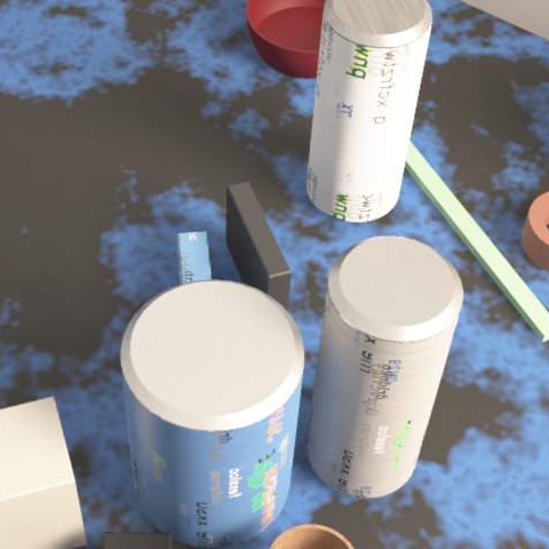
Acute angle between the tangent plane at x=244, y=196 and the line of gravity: 90 deg
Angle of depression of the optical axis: 51 deg
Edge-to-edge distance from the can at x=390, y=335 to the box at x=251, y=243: 5.5 centimetres
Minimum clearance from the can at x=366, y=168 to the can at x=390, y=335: 11.9 centimetres
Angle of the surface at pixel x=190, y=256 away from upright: 90 deg
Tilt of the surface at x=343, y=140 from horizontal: 90 deg
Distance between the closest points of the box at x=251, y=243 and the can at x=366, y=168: 4.5 centimetres
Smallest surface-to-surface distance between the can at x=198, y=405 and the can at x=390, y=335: 1.0 centimetres
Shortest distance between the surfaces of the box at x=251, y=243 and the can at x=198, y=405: 5.3 centimetres
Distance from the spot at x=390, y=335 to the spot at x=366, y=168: 19.0 centimetres
